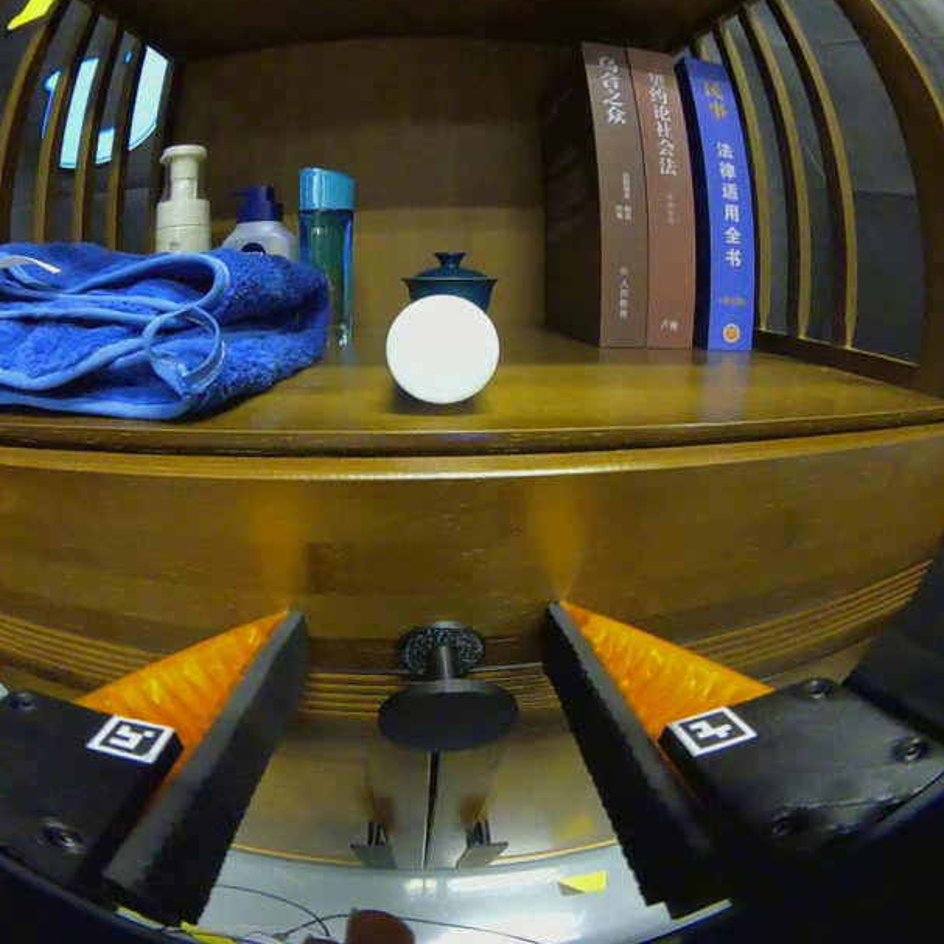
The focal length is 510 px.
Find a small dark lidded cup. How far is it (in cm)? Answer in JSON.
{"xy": [450, 280], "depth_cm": 35.6}
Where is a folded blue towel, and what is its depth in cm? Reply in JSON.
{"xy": [115, 333], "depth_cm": 15.0}
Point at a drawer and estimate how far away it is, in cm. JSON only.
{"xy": [162, 559], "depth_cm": 12.2}
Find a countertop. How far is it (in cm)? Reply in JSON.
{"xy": [660, 395], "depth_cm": 18.0}
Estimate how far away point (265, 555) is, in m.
0.123
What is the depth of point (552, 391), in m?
0.190
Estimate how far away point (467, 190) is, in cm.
44.3
